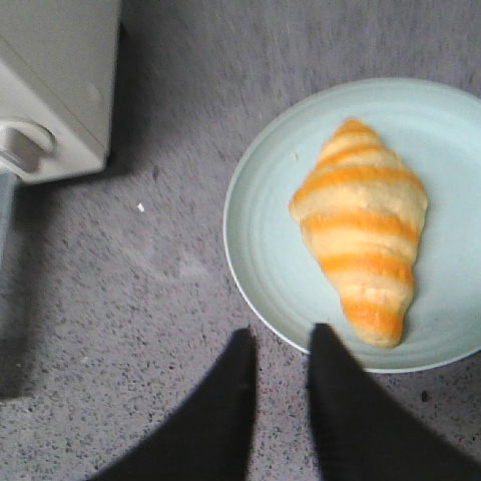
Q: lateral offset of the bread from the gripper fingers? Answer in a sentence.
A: It's 4.5 cm to the right.
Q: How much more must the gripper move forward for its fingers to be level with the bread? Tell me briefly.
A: 16.9 cm more.
